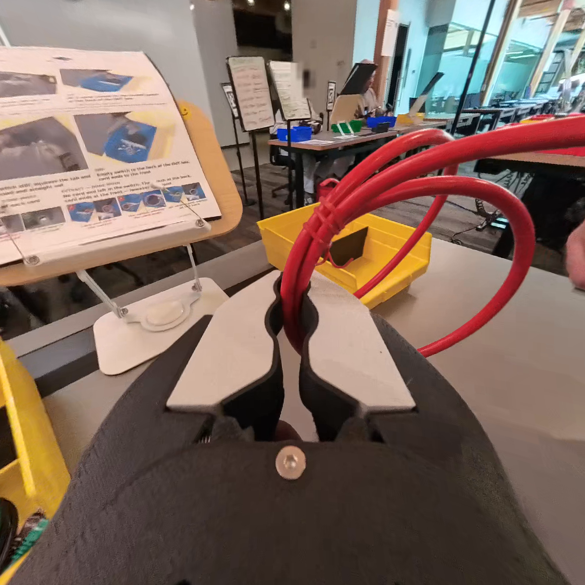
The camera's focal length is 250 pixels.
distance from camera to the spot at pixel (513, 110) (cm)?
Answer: About 443.0 centimeters from the camera.
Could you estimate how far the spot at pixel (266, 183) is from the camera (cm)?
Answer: It's 394.1 centimeters away.
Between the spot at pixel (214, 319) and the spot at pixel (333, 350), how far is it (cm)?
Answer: Straight line: 4.5 centimeters.
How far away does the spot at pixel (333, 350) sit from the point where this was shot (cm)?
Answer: It's roughly 7.9 centimeters from the lens.
